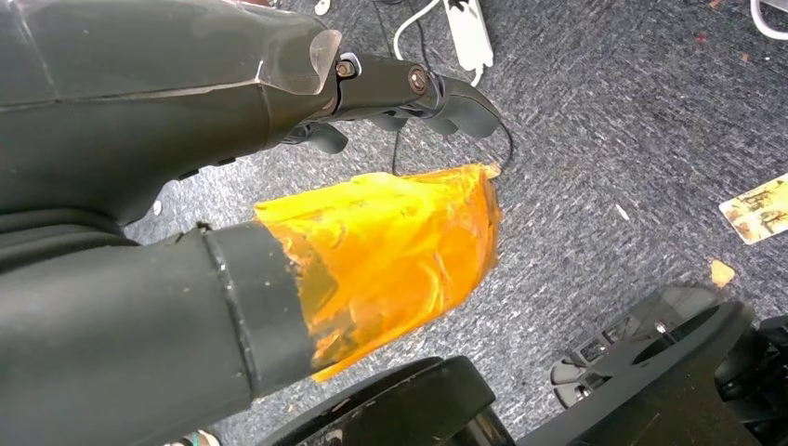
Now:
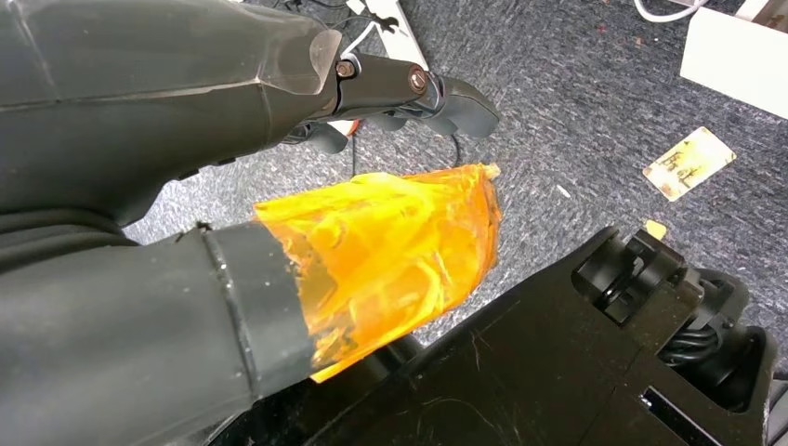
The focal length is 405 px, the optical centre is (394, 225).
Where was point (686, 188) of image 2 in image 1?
[768, 232]
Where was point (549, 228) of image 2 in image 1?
[598, 248]
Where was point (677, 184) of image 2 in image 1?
[758, 226]
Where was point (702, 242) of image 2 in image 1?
[776, 296]
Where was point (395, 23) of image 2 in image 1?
[465, 1]
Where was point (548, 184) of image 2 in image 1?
[606, 201]
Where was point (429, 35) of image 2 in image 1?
[500, 18]
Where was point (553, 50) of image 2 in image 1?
[639, 55]
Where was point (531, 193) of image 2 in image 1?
[584, 208]
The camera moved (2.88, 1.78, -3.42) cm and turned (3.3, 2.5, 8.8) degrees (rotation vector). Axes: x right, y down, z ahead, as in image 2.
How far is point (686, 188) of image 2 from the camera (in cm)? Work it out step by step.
Match in image 1: (768, 232)
Lens distortion: small
Without the rotation = (768, 232) rotated by (-3.3, -2.5, -8.8) degrees = (735, 201)
Disparity in x = 735 - 686 = 49 px
Pixels from centre = 735 - 394 = 341 px
Depth = (focal length * move right - pixels from centre * move ahead) / disparity = (405 * 2.88 - 341 * (-3.42)) / 49 = (1166.4 - (-1166.22)) / 49 = 2332.62 / 49 = 47.6 cm
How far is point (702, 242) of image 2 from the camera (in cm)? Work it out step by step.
Match in image 1: (776, 296)
Lens distortion: small
Without the rotation = (776, 296) rotated by (-3.3, -2.5, -8.8) degrees = (754, 261)
Disparity in x = 754 - 702 = 52 px
Pixels from centre = 754 - 394 = 360 px
Depth = (focal length * move right - pixels from centre * move ahead) / disparity = (405 * 2.88 - 360 * (-3.42)) / 52 = (1166.4 - (-1231.2)) / 52 = 2397.6 / 52 = 46.1 cm
